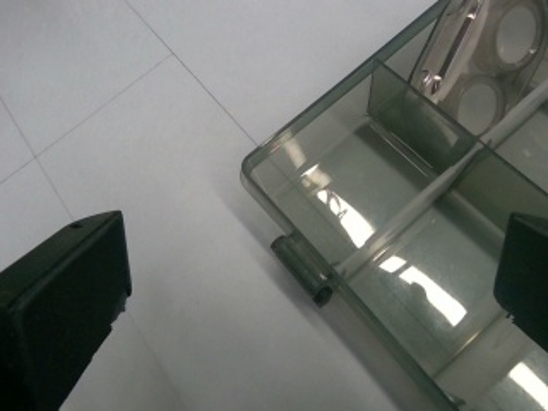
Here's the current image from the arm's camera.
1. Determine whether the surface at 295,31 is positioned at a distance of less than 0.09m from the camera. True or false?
False.
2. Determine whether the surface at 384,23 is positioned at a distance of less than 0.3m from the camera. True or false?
True.
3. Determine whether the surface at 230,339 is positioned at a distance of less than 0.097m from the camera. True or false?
False.
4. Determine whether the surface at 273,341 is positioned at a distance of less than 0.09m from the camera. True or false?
False.
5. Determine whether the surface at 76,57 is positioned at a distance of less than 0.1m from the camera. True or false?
False.
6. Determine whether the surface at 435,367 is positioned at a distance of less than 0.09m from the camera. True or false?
False.
